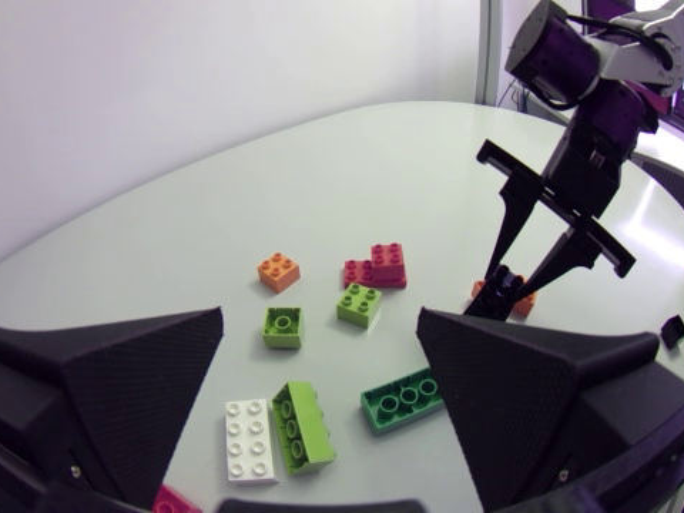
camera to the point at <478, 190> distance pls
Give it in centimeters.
about 47.1 centimeters
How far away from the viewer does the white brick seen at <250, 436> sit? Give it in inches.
about 7.6 inches
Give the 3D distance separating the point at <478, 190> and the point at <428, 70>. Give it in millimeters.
about 729 millimeters
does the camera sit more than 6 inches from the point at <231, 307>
yes
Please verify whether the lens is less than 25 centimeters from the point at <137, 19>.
no
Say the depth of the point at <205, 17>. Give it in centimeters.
about 45.4 centimeters
